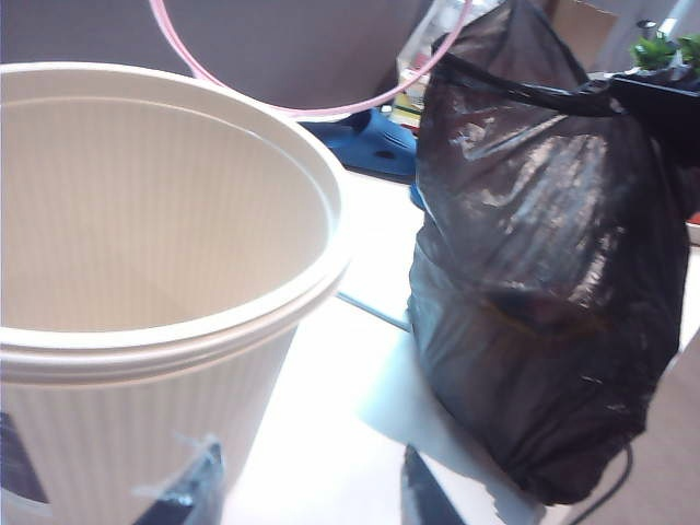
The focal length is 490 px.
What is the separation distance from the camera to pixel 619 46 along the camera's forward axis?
165.5 cm

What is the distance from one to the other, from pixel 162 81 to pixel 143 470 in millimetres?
246

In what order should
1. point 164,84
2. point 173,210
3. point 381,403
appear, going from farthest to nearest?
point 381,403 → point 173,210 → point 164,84

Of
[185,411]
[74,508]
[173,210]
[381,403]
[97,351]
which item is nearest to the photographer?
[97,351]

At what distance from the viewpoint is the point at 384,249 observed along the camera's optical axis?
0.69 m

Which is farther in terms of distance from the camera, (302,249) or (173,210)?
(173,210)

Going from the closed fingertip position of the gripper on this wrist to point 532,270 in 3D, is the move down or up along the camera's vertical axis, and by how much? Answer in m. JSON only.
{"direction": "up", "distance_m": 0.033}

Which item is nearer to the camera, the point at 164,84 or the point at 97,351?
the point at 97,351

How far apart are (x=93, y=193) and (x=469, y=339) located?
0.31 m

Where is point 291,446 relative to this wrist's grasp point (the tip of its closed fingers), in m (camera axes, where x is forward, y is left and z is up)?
(0.346, 0.051, -0.124)

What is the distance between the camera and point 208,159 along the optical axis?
36.3 centimetres

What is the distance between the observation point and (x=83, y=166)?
34.4 cm

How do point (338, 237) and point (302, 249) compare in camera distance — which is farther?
point (302, 249)

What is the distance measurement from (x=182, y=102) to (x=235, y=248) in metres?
0.11

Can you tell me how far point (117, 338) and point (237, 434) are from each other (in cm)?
15.3

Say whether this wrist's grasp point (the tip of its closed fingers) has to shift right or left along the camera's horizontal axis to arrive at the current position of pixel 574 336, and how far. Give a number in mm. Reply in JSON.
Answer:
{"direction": "right", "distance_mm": 160}

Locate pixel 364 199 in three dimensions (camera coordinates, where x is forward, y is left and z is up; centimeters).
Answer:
(78.5, -0.9, 10.2)

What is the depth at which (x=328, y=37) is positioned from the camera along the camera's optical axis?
0.82 metres

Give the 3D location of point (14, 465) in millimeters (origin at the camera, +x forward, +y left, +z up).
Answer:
(245, 170, -100)

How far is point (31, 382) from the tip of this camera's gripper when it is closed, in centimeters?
12.6

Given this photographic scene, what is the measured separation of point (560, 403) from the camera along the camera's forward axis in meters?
0.37

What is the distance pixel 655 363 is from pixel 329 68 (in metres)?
0.71

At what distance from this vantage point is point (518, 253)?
36.7 cm

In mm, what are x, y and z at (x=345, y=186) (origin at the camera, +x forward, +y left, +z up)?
(292, 8, 46)

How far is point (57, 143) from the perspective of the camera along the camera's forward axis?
0.33 meters

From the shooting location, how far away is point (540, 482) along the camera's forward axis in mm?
420

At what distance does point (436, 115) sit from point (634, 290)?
202mm
